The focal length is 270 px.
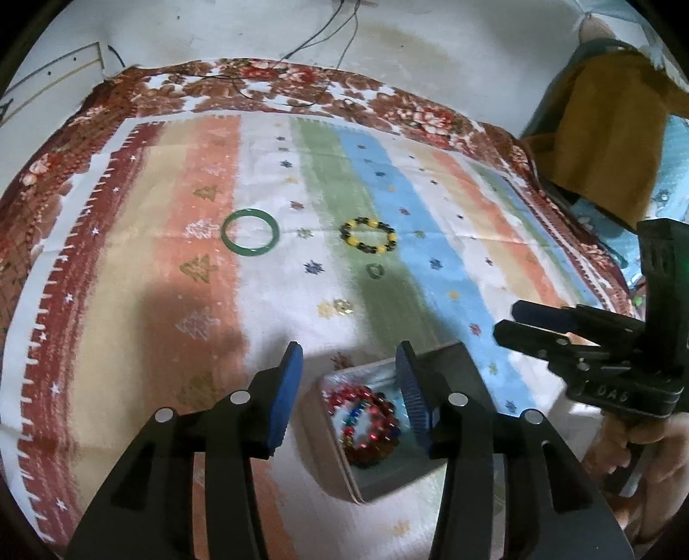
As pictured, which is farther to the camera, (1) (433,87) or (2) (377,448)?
(1) (433,87)

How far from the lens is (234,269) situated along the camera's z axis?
0.27 m

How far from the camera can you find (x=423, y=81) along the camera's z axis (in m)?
0.87

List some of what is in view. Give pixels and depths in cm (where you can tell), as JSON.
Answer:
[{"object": "red bead bracelet", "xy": [366, 420]}, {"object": "small gold trinket", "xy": [342, 307], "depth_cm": 28.6}, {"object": "yellow-and-black bead bracelet", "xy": [367, 236]}, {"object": "metal tin", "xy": [388, 487], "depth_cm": 13.5}, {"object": "green bangle", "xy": [250, 233]}, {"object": "floral blanket", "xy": [259, 82], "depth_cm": 62.5}]

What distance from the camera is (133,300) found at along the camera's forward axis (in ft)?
0.66

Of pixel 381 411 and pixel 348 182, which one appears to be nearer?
pixel 381 411

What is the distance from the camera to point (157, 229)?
0.851ft

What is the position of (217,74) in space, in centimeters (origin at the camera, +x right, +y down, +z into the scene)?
(-43.0, -68.8, 57.9)

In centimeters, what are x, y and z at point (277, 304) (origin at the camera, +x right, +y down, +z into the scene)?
(-7.2, 2.0, 26.0)

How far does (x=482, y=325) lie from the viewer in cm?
33.7

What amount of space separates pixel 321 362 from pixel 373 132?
0.65 metres

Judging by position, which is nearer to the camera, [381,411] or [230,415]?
[230,415]

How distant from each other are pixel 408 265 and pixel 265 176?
0.26 m

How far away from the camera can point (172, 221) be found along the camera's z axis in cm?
27.5

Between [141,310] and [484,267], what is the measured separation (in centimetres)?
50.4

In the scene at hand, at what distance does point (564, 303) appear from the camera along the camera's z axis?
18.66 inches

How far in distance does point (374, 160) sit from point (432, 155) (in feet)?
0.91

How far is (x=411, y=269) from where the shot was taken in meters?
0.36
